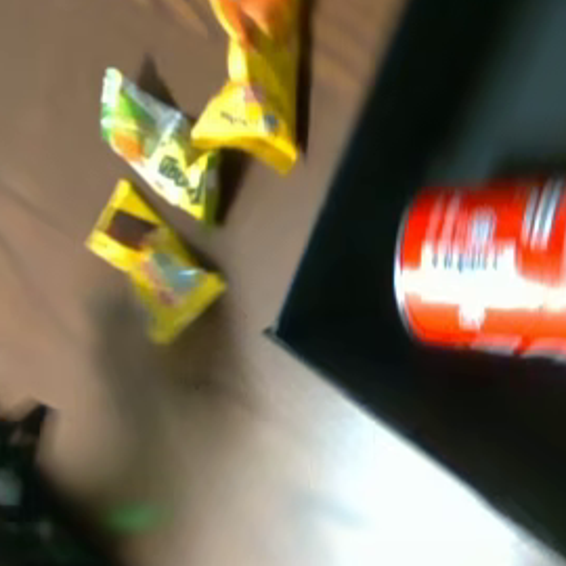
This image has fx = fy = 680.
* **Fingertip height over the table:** 9.2 inches.
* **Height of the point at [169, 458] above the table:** 0.0 inches.
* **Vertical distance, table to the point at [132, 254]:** 1.0 inches.
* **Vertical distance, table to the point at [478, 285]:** 2.8 inches.
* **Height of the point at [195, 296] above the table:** 0.6 inches.
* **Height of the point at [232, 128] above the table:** 1.1 inches.
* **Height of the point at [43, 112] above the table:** 0.0 inches.
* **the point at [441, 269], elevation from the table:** 2.9 inches.
